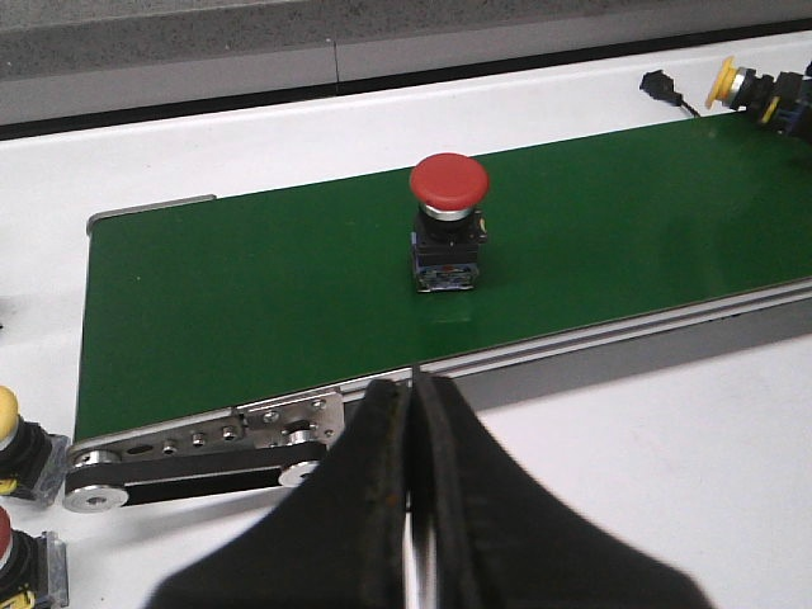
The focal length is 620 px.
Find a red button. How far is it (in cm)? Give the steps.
Location: (449, 180)
Edge pixels: (410, 182), (489, 182)
Apparent span = 489 - 410 = 79 px
Physical span ≈ 3.7 cm
Distance from the camera = focal length · physical span / apparent span = 620 · 3.7 / 79 = 29.0 cm
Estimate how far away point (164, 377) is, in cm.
31.9
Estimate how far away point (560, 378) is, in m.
0.39
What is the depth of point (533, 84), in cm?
58.4
